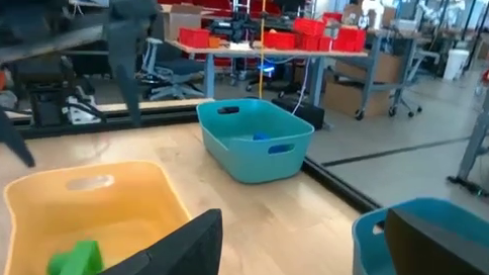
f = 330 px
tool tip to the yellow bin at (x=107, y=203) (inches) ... 12
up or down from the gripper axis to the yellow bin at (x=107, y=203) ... down
